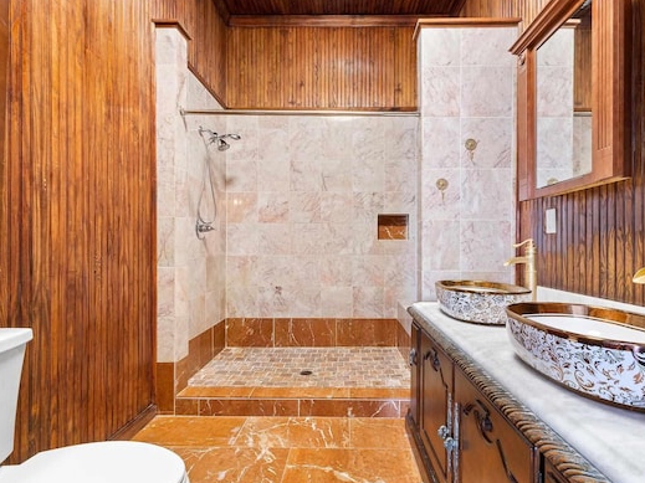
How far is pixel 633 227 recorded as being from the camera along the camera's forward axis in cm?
121

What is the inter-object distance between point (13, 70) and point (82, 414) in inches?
53.7

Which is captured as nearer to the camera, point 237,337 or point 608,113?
point 608,113

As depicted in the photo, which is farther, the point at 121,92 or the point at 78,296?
the point at 121,92

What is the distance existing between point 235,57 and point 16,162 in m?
2.57

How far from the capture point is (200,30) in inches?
116

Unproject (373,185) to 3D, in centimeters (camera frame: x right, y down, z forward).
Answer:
(46, -49, 345)

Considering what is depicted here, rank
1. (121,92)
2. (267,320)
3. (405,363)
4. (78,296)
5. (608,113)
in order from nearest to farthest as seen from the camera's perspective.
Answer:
(608,113) → (78,296) → (121,92) → (405,363) → (267,320)

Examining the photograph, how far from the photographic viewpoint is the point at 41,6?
1.51 m

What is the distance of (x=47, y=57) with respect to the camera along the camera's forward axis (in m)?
1.54

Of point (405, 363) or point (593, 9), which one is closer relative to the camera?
point (593, 9)

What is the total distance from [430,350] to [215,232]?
2.22 metres

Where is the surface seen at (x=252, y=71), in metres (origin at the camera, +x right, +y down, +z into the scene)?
(-0.61, -1.52, 3.55)

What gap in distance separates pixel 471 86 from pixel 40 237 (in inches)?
91.5

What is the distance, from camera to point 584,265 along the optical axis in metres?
1.47

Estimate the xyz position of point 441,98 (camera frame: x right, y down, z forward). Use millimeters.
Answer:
(736, -877, 2379)

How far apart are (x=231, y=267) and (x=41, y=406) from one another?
2072 mm

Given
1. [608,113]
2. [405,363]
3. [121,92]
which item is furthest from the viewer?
[405,363]

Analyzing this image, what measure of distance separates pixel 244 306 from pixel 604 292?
2781 millimetres

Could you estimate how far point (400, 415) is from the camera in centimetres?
228

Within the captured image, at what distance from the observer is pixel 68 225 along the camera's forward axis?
1655mm

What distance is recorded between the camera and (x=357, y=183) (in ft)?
11.3

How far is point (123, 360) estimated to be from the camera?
6.78 feet
